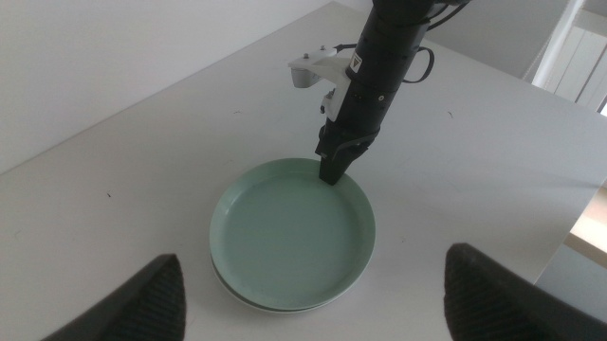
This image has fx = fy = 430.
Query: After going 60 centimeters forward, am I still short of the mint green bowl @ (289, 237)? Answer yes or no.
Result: no
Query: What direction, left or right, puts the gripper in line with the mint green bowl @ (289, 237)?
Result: left
